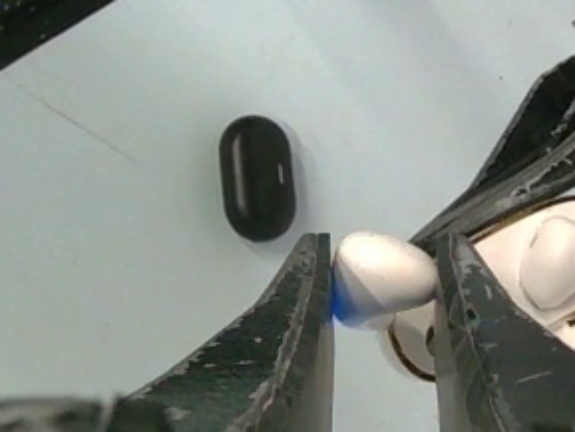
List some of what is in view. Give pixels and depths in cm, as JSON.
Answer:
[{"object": "small white stemmed earbud", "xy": [384, 263], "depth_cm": 12.8}]

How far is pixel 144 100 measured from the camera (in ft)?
1.478

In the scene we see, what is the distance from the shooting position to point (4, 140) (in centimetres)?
41.6

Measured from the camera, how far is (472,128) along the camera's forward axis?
0.551 metres

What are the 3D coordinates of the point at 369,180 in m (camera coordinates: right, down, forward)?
(0.050, -0.022, 0.507)

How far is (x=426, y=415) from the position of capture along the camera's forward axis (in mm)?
74

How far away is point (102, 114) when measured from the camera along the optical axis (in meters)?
0.439

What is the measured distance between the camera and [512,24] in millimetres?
585

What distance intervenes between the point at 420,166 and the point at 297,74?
0.098 metres

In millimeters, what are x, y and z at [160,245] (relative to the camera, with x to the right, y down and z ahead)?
(-62, 14, 443)

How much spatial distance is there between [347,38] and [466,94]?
0.095m

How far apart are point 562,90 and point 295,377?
0.494 feet

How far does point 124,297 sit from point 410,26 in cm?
25.1

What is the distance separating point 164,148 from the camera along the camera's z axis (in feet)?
1.480

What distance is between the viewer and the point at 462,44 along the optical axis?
1.836 feet
